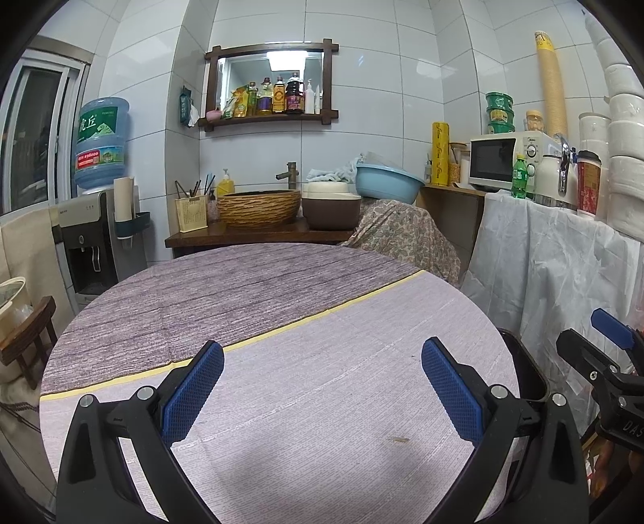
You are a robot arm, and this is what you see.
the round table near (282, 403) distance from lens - 22 centimetres.
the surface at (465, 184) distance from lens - 102 centimetres.
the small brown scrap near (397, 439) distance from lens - 18 centimetres.
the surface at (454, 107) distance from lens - 108 centimetres.
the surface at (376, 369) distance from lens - 27 centimetres.
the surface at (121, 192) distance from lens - 65 centimetres.
